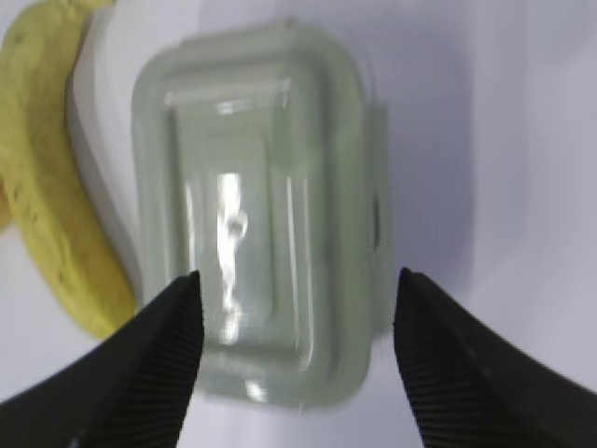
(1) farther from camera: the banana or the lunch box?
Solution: the banana
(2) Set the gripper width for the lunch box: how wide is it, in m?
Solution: 0.112 meters
